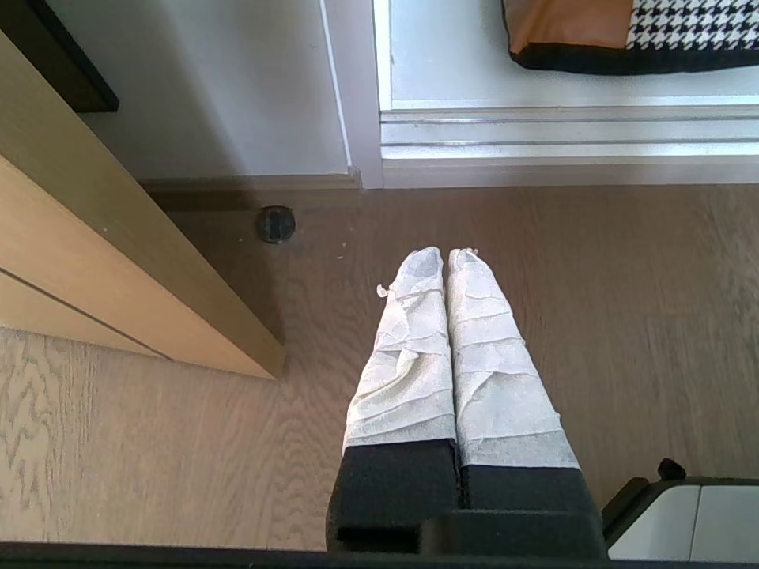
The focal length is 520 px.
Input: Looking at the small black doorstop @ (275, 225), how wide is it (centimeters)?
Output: about 6.3 cm
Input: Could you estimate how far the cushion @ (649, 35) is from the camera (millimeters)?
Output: about 720 mm
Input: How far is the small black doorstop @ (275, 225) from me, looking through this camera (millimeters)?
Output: about 806 mm
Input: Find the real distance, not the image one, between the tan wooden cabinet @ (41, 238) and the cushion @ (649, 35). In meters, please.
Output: about 0.783 m
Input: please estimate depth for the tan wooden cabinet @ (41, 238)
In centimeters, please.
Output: about 31.1 cm
